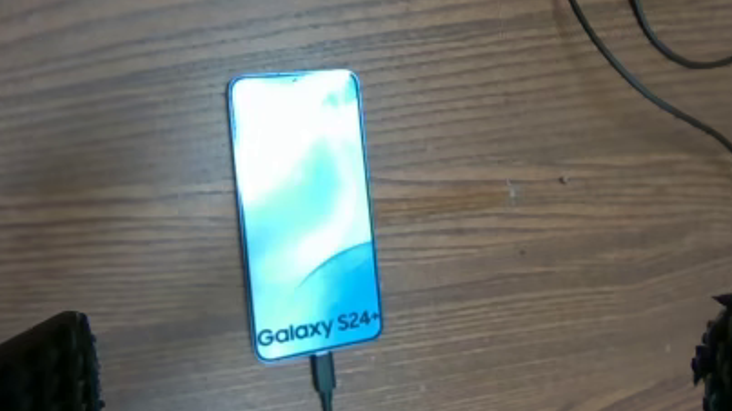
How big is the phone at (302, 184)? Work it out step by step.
Real size ~ 15.8 cm
Edge pixels: (292, 73), (318, 351)
Size in the image = sqrt((318 - 292)**2 + (351 - 73)**2) = 279 px
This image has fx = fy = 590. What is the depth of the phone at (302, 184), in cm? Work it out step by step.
Depth = focal length * real size / size in the image = 590 * 15.8 / 279 = 33.4 cm
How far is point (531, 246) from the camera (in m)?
0.394
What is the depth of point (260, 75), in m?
0.331
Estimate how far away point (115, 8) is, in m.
0.315
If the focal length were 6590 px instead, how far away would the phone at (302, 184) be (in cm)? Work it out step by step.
Depth = focal length * real size / size in the image = 6590 * 15.8 / 279 = 373.2 cm
